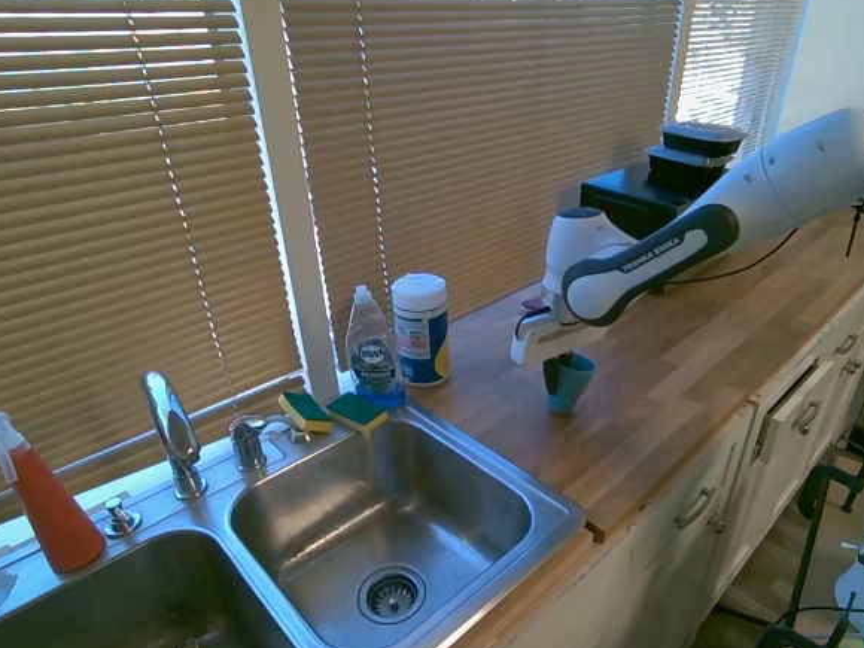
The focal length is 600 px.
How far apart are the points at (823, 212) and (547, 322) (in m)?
0.42
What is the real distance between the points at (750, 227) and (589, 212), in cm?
25.0
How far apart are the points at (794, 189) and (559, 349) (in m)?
0.45
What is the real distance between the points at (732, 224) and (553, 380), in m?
0.44
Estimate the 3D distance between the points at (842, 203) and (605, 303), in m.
0.29
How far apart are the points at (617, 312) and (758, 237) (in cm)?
19.6
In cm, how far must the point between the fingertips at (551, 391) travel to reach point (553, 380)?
3.9
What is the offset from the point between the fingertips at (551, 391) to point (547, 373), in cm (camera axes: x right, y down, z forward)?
-1.2, -3.4, -3.0
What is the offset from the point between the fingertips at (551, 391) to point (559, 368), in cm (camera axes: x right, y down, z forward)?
0.8, -4.3, -3.9
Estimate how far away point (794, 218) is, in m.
0.71
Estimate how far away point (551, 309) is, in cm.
97.3
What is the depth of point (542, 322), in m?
0.98
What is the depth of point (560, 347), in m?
1.03
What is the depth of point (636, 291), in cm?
79.4
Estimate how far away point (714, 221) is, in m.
0.72
